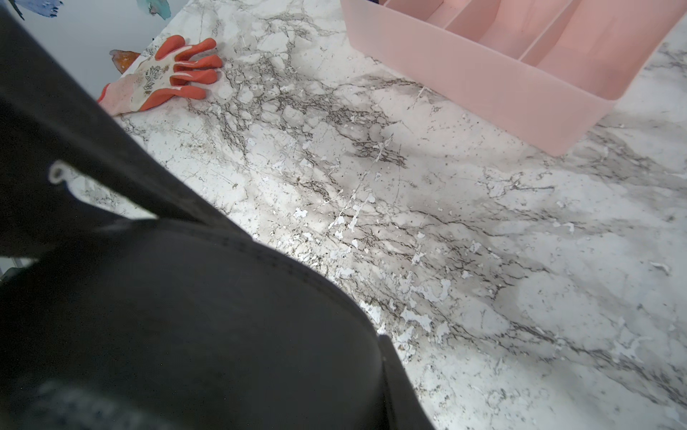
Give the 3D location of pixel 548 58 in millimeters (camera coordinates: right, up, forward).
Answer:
(221, 157, 260)

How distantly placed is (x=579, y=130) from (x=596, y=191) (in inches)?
2.31

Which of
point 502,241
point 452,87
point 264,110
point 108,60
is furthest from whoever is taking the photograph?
point 108,60

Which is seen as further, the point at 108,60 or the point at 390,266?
the point at 108,60

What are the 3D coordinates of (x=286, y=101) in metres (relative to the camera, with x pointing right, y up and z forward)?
(-0.081, 0.144, 0.332)

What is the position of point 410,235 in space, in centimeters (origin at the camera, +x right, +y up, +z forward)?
(6.5, -2.0, 23.8)

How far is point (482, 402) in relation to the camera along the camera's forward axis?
7.33 inches

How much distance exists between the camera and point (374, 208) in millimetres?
255

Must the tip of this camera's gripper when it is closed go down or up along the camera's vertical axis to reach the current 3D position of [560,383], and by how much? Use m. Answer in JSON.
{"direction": "down", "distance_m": 0.068}

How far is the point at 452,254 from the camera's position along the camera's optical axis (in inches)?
8.81

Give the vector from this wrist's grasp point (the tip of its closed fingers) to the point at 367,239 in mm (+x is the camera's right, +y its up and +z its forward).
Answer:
(22, 25, 152)

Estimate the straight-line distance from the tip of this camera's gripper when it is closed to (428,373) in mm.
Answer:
145

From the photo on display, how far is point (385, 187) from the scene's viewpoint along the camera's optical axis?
26.0 centimetres

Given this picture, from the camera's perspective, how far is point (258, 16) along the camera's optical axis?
15.97 inches

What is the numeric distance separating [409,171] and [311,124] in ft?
0.46

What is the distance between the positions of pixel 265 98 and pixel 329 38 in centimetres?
12.4

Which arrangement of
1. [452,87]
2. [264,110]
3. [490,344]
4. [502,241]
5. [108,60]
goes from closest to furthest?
[490,344], [502,241], [452,87], [264,110], [108,60]

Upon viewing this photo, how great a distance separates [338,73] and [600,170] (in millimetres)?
297

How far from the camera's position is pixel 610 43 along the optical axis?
0.23 meters

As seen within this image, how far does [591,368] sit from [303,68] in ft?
1.38

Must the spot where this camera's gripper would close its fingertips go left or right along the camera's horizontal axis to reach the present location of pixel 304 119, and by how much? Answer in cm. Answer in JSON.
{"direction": "left", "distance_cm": 5.3}

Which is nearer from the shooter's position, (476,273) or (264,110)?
(476,273)

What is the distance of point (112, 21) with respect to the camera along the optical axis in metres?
0.45

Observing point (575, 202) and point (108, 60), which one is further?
point (108, 60)

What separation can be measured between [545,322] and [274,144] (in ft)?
1.06

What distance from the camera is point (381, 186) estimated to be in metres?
0.26

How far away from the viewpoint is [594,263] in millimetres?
197
